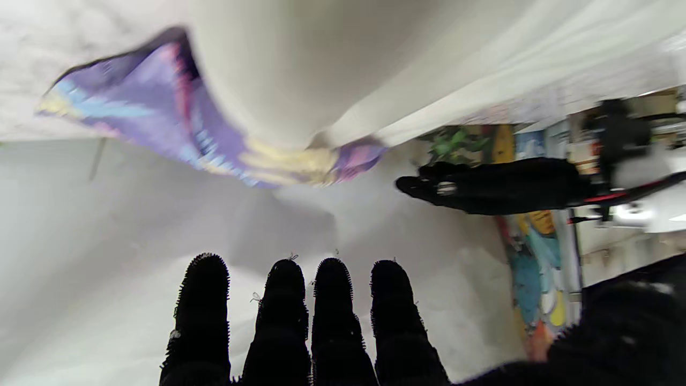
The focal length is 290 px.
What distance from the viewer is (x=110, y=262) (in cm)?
54.4

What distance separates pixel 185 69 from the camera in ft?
0.798

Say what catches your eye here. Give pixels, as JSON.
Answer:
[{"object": "pillow", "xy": [278, 70]}, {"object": "pillowcase", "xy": [134, 112]}]

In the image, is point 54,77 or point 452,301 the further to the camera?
point 452,301

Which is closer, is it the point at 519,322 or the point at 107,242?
the point at 107,242

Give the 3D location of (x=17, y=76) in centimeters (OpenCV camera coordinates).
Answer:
(-28.6, -10.7, 25.6)

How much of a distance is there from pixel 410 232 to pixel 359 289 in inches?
9.57

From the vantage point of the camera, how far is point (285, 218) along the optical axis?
2.575 feet

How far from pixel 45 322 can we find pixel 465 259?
3.400 ft

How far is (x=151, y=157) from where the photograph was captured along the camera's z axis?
607mm

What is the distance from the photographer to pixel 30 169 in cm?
50.7

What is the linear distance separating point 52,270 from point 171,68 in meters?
0.511

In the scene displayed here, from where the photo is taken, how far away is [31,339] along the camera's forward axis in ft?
1.575

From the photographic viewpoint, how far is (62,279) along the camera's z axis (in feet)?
1.674

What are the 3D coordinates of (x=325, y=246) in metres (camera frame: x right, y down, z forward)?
(-0.029, 0.145, 0.838)

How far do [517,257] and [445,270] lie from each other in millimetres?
331

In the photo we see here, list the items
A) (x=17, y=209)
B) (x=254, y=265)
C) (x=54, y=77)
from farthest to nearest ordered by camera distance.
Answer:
(x=254, y=265) > (x=17, y=209) > (x=54, y=77)

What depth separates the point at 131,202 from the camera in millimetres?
576
